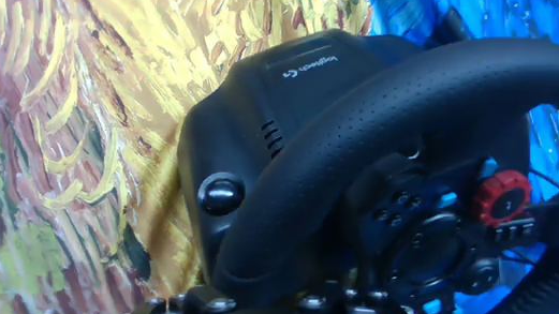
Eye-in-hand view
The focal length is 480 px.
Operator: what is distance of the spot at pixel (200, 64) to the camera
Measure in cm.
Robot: 51.6 centimetres
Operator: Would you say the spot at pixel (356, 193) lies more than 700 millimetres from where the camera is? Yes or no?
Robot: No
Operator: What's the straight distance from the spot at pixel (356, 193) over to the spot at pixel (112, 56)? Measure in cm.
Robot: 33.9 centimetres
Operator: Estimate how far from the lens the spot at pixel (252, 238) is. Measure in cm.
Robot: 25.0 centimetres
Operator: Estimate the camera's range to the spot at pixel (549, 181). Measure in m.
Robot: 0.473 metres
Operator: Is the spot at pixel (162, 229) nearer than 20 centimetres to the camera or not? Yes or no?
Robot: No
